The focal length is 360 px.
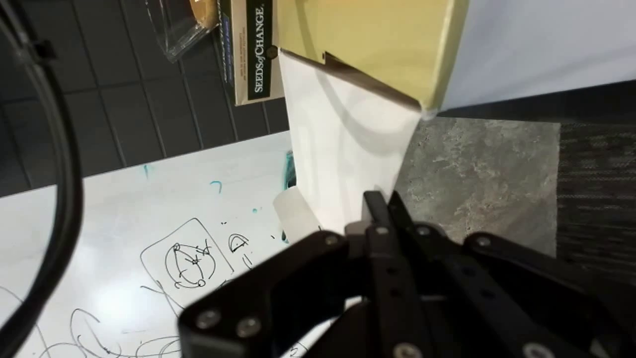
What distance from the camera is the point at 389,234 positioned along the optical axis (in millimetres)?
126

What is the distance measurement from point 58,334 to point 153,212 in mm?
240

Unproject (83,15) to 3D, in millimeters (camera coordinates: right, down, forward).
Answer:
(-263, -184, 409)

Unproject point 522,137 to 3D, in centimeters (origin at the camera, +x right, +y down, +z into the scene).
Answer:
(61.2, -12.5, 109.1)

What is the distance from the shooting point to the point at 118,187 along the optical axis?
1.896ft

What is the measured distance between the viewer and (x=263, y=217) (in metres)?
0.706

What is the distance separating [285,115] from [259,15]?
248 millimetres

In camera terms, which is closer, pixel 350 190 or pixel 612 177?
pixel 350 190

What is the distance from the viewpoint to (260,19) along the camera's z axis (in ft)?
0.949

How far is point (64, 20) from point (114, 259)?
1.209 ft

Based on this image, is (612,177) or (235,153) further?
(612,177)

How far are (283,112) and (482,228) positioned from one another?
77.5 cm

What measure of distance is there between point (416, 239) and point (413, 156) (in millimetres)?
784

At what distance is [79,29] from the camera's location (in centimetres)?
40.9

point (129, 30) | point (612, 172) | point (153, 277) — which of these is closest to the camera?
point (129, 30)

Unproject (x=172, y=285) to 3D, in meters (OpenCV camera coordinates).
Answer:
(-0.261, 0.190, 0.653)

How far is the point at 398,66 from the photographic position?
0.139m

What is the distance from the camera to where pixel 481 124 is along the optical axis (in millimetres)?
996

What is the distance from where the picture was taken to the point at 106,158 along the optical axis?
440 mm

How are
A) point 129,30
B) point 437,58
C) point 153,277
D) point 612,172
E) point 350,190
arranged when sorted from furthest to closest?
point 612,172 > point 153,277 > point 129,30 > point 350,190 > point 437,58

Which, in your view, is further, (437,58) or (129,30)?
(129,30)

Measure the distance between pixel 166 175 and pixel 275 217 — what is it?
0.710 ft

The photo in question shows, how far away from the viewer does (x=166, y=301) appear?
2.140 ft
